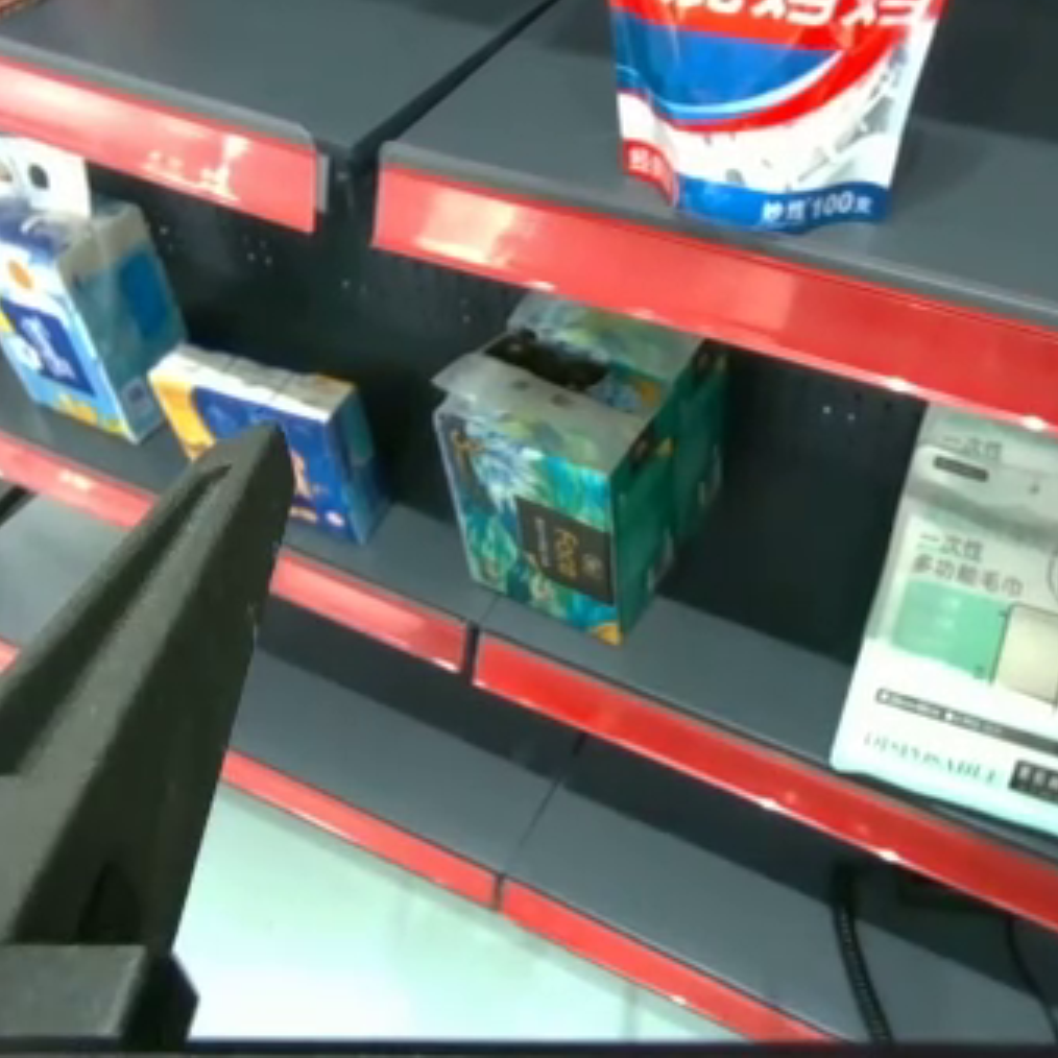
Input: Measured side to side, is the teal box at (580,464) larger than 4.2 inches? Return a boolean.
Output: True
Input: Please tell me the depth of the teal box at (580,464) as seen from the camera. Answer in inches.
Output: It's 24.2 inches away.
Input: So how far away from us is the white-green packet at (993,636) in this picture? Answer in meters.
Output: 0.665 meters from the camera.
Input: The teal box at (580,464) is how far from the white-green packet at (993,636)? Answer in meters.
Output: My estimate is 0.291 meters.
